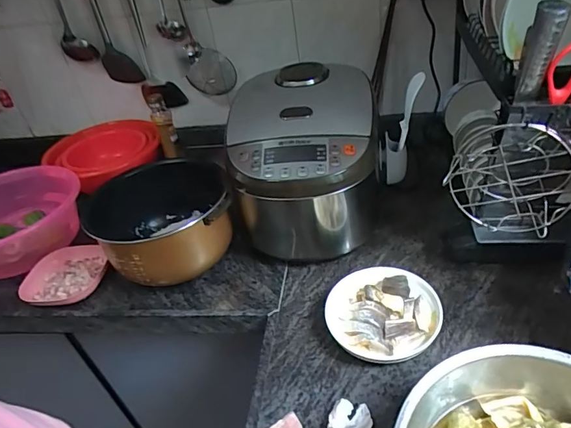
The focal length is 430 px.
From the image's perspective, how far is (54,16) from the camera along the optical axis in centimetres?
104.9

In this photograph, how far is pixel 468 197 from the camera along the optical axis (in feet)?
1.986

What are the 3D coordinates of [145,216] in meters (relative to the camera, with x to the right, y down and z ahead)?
(-0.273, 0.005, 0.869)

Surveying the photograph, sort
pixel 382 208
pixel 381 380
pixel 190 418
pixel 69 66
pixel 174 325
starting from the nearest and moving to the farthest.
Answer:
pixel 381 380 < pixel 174 325 < pixel 382 208 < pixel 190 418 < pixel 69 66

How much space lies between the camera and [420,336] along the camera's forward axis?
60.5cm

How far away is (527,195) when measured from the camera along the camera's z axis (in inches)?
21.52

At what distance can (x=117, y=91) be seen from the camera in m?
1.176

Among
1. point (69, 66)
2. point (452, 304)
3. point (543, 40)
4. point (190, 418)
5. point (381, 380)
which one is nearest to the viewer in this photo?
point (543, 40)

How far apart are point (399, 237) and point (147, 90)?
2.452ft

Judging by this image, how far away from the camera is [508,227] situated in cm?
61.3

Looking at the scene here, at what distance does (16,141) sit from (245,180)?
3.288ft

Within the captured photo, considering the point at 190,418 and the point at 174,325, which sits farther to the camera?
the point at 190,418

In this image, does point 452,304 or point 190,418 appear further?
point 190,418

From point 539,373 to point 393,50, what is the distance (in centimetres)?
77.5

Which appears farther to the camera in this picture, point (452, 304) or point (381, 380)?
point (452, 304)

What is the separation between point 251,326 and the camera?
72.4 centimetres

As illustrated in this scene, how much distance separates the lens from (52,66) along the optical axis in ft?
3.817

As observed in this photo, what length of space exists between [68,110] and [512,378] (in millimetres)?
1250

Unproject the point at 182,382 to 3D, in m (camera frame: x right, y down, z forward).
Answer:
(-0.233, 0.385, 1.007)

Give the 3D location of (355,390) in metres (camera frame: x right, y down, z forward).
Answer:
(0.096, 0.238, 0.579)

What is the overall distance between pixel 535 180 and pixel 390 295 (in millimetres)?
267

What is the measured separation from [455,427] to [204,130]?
966mm

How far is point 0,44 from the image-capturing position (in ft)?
3.790
